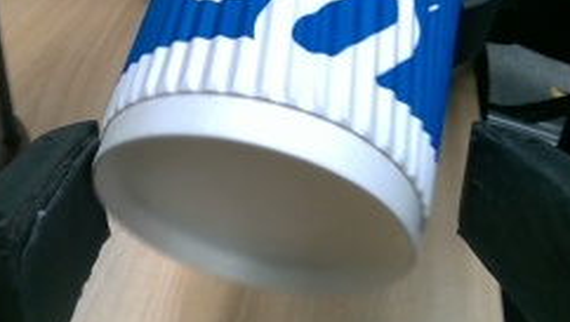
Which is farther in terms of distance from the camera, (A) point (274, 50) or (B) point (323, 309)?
(B) point (323, 309)

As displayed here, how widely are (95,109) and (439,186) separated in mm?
198

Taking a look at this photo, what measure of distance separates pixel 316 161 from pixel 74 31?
0.954 feet

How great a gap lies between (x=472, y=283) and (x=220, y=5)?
22.8cm

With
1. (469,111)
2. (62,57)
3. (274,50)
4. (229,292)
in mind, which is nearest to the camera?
(274,50)

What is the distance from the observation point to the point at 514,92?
1.484 m

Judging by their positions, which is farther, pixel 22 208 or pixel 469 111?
pixel 469 111

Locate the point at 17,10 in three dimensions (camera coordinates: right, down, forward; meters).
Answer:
(-0.175, -0.099, 0.310)

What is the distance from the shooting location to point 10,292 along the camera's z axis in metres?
0.065

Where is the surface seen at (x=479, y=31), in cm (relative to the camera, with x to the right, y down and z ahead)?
(4.6, -3.1, 12.4)

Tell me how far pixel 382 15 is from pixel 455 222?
0.741 feet

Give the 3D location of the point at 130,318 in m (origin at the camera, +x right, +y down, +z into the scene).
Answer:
(-0.063, 0.064, 0.207)

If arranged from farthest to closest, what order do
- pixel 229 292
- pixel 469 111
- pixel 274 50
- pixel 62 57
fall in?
pixel 469 111 → pixel 62 57 → pixel 229 292 → pixel 274 50

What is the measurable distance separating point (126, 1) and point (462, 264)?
270mm

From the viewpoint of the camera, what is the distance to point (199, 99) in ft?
0.215

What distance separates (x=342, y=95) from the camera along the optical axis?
7.4cm

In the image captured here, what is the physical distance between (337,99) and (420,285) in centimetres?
19.8

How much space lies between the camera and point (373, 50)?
7.0 centimetres

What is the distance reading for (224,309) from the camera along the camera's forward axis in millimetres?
220

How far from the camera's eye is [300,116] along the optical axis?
72 millimetres

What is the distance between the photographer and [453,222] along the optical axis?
0.922 feet

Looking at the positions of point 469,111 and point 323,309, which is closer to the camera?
point 323,309

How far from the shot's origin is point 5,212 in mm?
64
